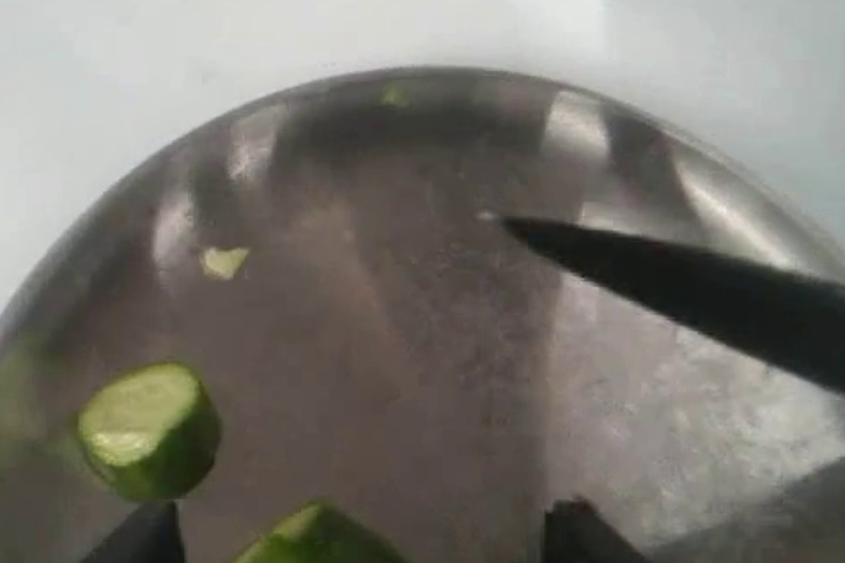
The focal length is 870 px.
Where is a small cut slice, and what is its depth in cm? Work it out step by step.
Location: (149, 431)
Edge pixels: (91, 466), (213, 405)
Size in pixels = sqrt((213 - 91)**2 + (466 - 405)**2) = 136 px
True size ~ 2.7 cm
Depth = focal length * true size / size in pixels = 870 * 2.7 / 136 = 17.3 cm
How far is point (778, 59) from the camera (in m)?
0.289
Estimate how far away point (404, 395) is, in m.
0.204
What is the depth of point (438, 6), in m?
0.253
